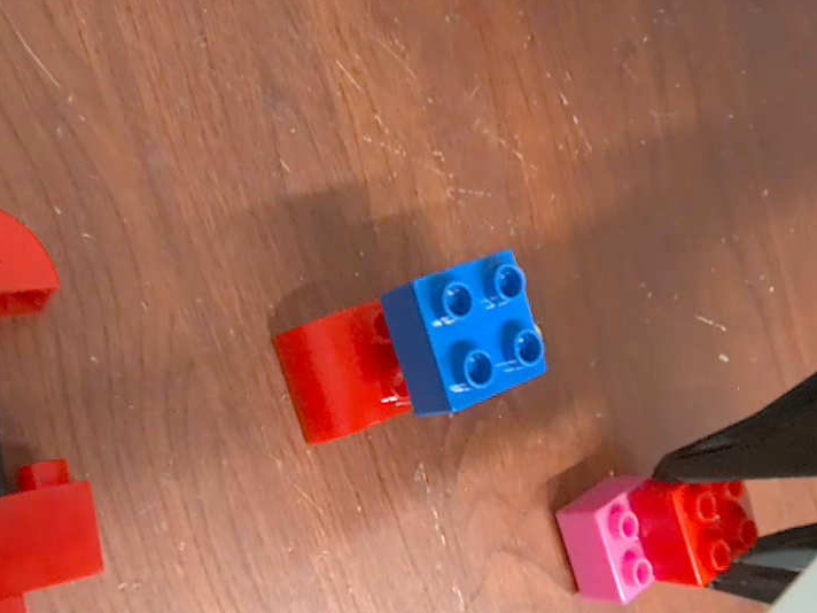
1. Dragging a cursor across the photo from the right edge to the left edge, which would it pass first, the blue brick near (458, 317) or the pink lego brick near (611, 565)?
the pink lego brick
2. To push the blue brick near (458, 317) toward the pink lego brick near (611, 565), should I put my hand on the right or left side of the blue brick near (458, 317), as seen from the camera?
left
